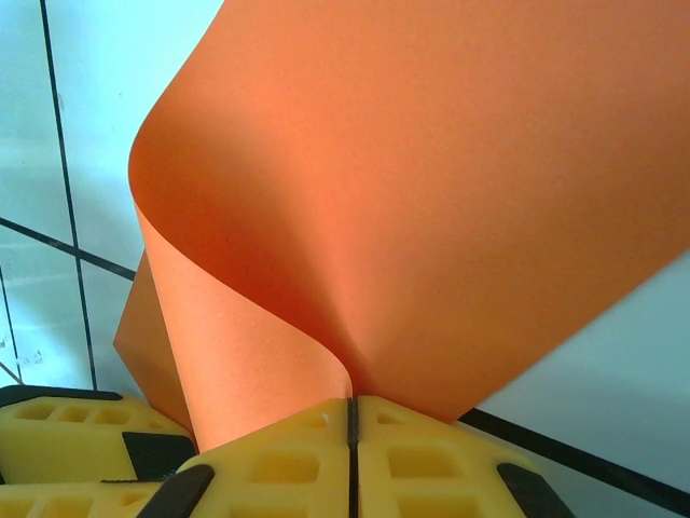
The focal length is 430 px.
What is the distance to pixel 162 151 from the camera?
0.106 m

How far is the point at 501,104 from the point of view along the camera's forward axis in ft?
0.214

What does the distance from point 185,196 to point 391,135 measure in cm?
5.5

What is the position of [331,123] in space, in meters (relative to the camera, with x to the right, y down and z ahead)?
(-0.003, -0.027, 0.083)

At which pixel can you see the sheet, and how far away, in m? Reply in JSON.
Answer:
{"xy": [431, 194], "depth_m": 0.075}

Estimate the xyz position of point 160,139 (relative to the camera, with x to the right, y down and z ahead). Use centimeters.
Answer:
(-4.6, -3.1, 10.7)

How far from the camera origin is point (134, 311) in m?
0.149

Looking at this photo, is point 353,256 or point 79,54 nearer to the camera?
point 353,256

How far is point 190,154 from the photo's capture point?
0.336 feet

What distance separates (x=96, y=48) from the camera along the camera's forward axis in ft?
0.423

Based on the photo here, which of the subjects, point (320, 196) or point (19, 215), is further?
point (19, 215)

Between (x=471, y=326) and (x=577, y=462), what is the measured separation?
0.028 m

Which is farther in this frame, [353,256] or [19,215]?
[19,215]

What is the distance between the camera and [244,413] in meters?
0.102

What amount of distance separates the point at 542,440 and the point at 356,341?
38 millimetres

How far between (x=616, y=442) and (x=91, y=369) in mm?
194

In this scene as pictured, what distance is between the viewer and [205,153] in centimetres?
10.0

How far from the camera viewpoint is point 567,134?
61mm
